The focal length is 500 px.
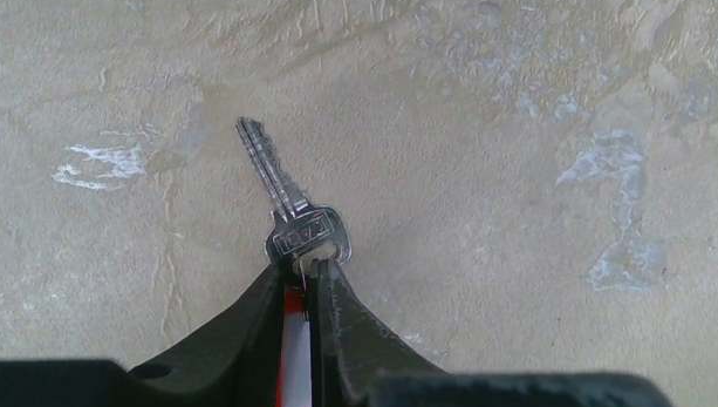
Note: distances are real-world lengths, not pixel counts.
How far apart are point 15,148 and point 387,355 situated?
0.119 meters

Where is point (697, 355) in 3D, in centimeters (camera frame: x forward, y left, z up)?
(19.1, -12.3, -5.5)

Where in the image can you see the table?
[553, 39]

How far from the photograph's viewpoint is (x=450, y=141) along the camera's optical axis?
161 mm

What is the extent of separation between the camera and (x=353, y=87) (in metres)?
0.152

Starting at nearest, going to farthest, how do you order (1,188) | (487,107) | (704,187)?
(1,188) < (487,107) < (704,187)

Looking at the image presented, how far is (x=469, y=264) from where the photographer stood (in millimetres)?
167

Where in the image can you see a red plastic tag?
(295, 373)

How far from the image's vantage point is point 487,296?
170 mm

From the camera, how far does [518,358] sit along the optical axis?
0.175 m

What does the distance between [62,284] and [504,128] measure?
0.466ft

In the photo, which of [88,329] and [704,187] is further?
[704,187]

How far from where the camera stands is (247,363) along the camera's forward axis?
78mm

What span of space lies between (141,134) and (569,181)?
13.7 centimetres

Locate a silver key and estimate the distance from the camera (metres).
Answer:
[287,192], 0.150 metres

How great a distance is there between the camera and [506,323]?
0.172m

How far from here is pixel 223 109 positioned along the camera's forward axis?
0.473ft

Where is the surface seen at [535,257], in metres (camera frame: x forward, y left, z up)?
(0.172, -0.059, -0.018)

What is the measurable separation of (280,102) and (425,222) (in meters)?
0.059

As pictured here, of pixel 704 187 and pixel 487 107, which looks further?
pixel 704 187
